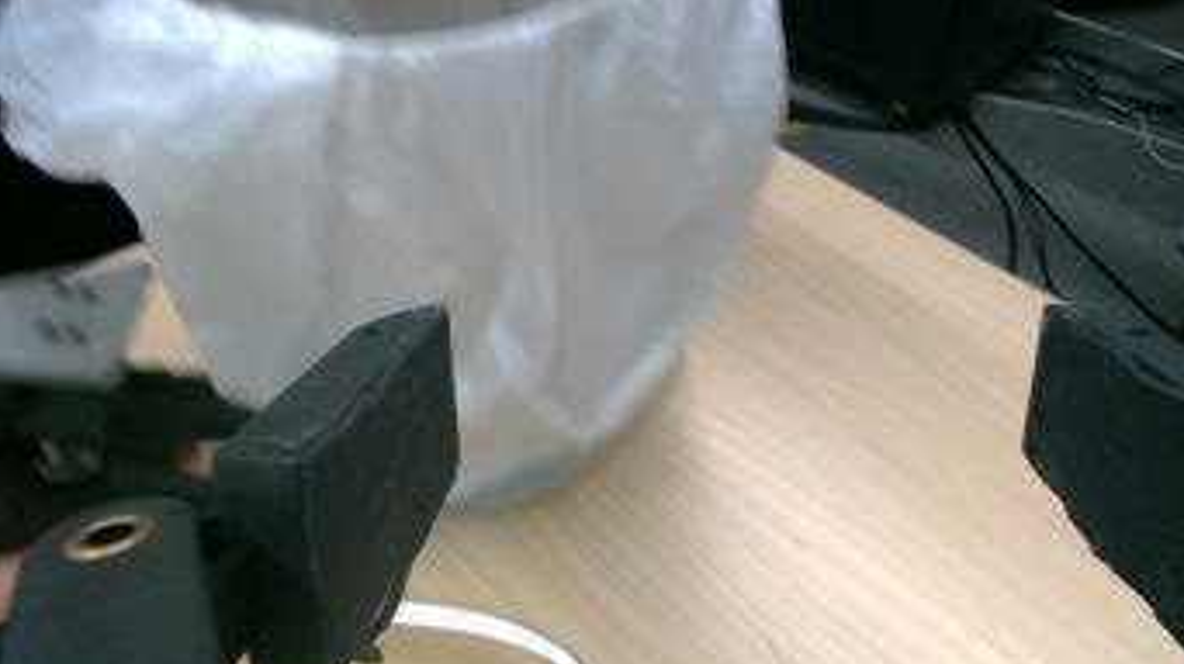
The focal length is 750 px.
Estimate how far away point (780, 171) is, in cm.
57.7
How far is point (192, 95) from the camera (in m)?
0.185
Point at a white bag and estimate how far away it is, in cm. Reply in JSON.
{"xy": [462, 174], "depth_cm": 21.1}
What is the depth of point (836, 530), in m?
0.360
